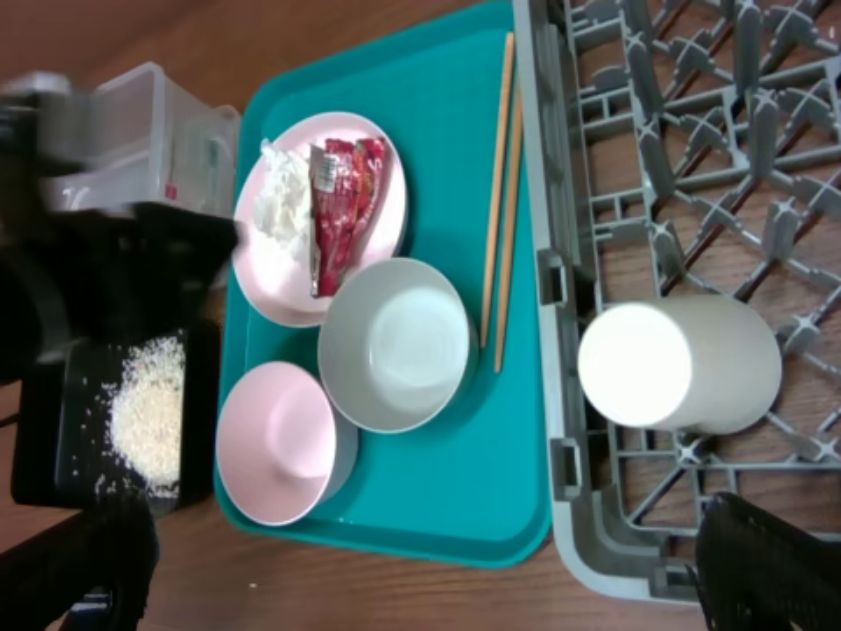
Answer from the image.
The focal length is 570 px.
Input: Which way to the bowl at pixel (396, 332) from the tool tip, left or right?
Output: Left
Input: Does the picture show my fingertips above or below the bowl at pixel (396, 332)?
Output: Below
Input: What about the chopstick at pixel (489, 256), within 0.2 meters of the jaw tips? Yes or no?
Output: No
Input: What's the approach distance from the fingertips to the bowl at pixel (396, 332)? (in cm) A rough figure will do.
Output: Approx. 32 centimeters
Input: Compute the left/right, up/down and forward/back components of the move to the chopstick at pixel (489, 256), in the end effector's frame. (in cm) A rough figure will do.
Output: 4 centimeters right / 6 centimeters down / 32 centimeters forward
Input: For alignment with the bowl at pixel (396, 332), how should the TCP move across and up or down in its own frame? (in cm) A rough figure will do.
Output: 2 centimeters left / 12 centimeters down
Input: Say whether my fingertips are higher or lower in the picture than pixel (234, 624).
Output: Higher
